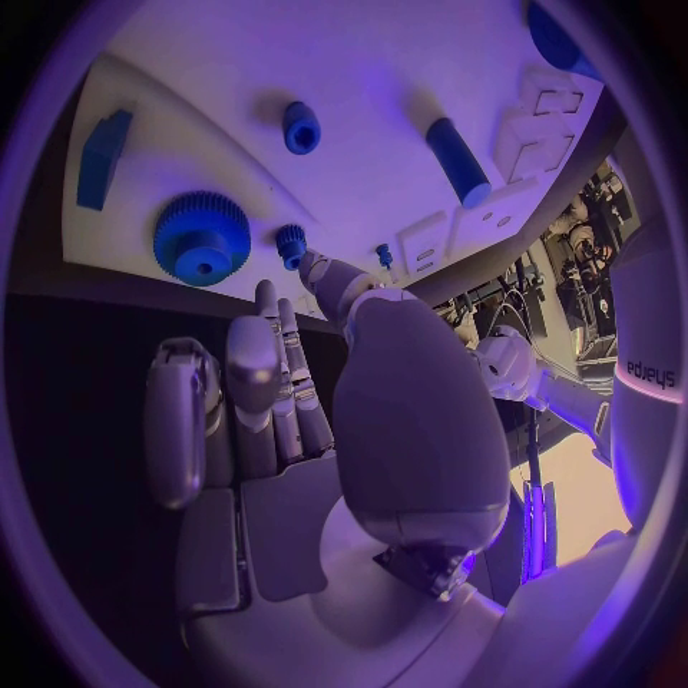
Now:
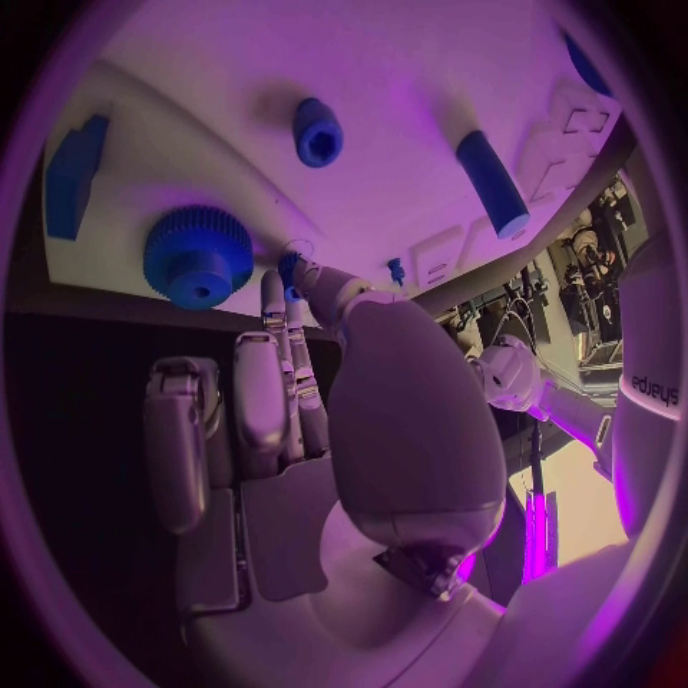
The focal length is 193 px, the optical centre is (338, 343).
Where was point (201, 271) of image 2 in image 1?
[205, 247]
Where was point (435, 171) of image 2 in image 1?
[410, 157]
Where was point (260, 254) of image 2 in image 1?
[257, 236]
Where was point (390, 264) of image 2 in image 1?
[378, 250]
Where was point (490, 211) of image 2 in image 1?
[456, 187]
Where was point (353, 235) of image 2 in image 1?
[340, 220]
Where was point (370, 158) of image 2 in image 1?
[350, 148]
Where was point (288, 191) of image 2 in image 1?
[281, 178]
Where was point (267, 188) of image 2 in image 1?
[262, 176]
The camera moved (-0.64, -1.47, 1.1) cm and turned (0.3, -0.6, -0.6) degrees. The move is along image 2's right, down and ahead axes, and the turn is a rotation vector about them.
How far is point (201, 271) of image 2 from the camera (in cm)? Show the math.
Same point in image 1: (205, 247)
Lens distortion: too large to triangulate
Estimated depth ≈ 7.3 cm
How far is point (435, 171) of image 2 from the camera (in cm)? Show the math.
Same point in image 1: (410, 157)
Lens distortion: too large to triangulate
Estimated depth ≈ 8.0 cm
